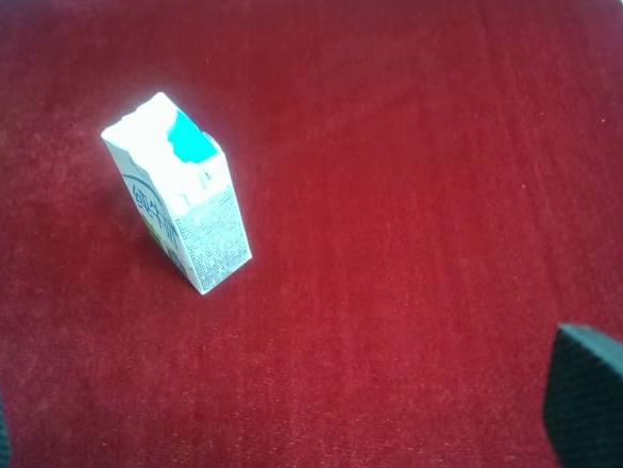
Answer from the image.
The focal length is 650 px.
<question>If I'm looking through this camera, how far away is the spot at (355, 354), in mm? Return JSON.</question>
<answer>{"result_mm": 385}</answer>
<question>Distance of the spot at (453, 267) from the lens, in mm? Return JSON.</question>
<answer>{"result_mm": 415}</answer>
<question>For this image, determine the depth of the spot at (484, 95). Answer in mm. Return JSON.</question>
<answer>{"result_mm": 496}</answer>
